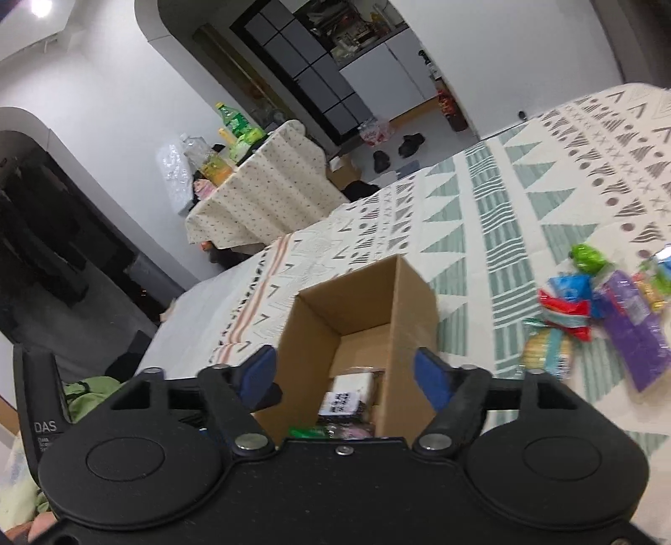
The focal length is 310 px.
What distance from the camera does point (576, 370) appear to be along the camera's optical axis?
0.200m

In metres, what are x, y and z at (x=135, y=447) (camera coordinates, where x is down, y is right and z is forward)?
(0.035, -0.042, 0.045)

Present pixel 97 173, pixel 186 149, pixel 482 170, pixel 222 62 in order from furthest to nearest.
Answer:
pixel 222 62 > pixel 97 173 > pixel 186 149 > pixel 482 170

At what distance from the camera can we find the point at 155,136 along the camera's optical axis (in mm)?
1536

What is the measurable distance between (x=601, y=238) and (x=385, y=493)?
1.172 feet

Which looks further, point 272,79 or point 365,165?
point 272,79

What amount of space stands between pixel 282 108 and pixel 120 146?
2.039m

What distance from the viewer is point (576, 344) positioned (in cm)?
21.3

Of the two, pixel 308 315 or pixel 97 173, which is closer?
pixel 308 315

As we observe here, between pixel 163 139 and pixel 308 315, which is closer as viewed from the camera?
pixel 308 315

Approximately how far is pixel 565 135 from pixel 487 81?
3.422 feet

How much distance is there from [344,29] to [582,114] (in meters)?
2.815

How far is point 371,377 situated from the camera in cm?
32.6

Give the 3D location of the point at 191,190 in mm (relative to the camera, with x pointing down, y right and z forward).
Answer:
(-509, -916, 1665)

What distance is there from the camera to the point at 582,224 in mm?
285

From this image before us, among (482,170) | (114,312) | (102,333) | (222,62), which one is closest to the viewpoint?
(482,170)

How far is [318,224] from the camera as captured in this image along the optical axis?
31.88 inches

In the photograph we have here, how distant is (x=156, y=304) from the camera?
2385mm

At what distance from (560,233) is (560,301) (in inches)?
5.08

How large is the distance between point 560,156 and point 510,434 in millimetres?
494

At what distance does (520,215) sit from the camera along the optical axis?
0.370m

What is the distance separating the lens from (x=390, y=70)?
2175 millimetres

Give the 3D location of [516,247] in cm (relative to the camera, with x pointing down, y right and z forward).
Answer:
(-3.5, 21.0, 34.0)
